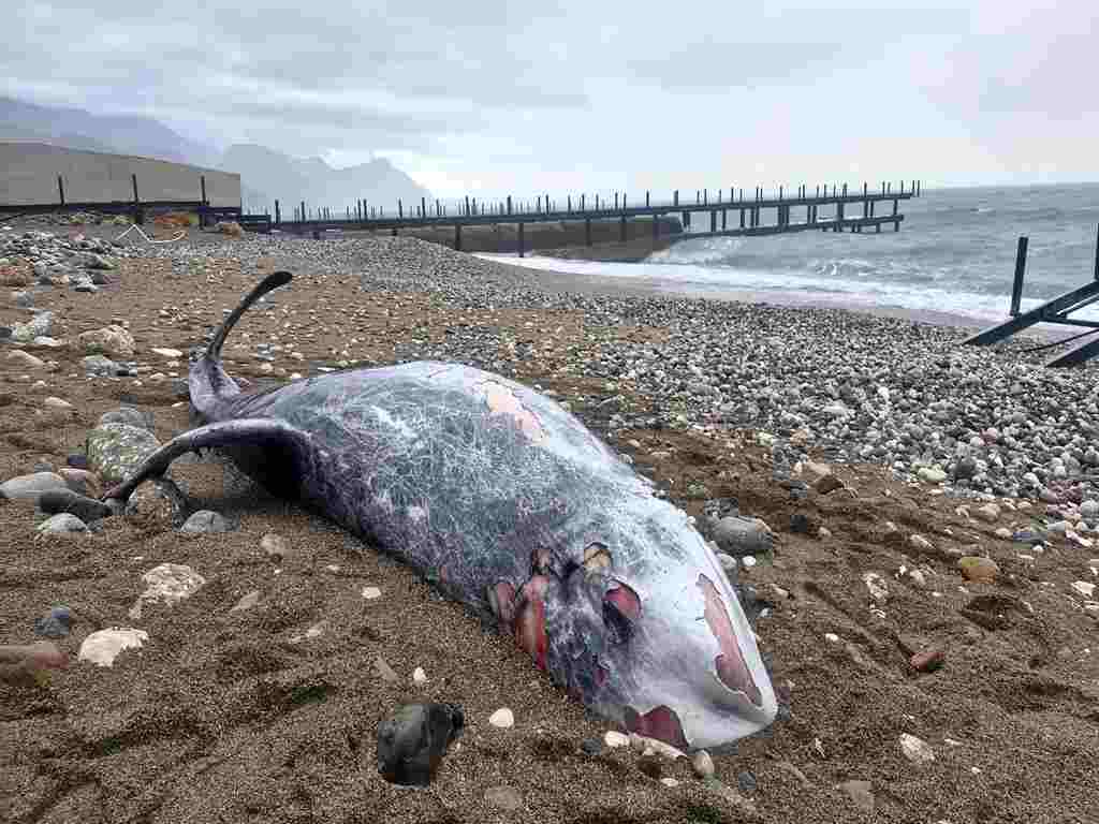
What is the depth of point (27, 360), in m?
5.63
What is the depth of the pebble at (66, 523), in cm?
326.2
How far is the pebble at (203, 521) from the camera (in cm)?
353.1
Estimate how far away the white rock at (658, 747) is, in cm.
241.2
